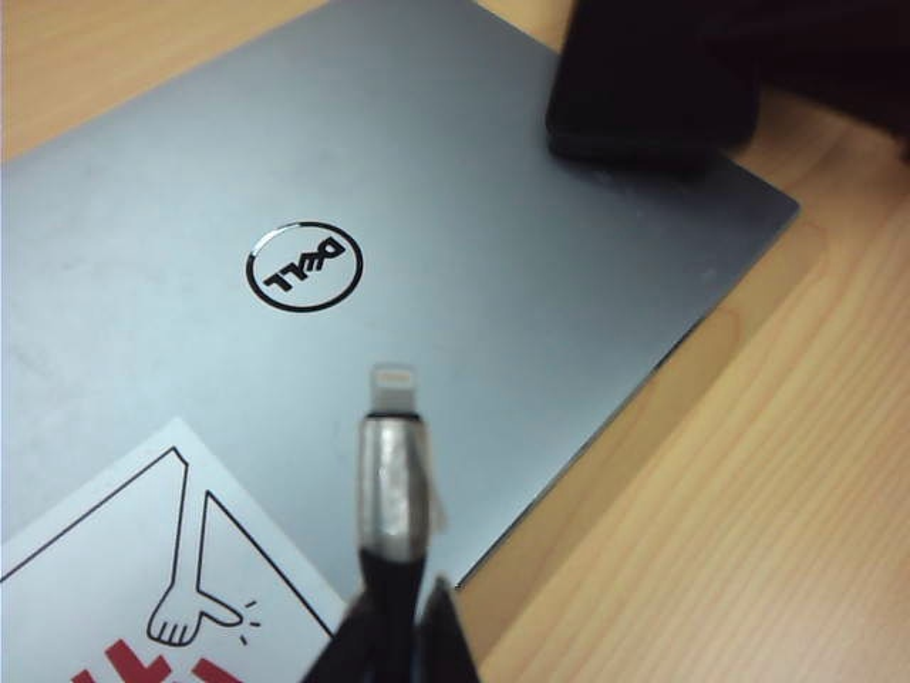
* **axial distance tip to the silver laptop @ [343, 198] (cm):** 17.6
* **the silver laptop @ [343, 198] lateral offset (cm):** 3.9 to the left
* **tool tip to the phone @ [643, 91] along axis (cm):** 22.1
* **side shift to align with the phone @ [643, 91] (cm):** 8.0 to the right
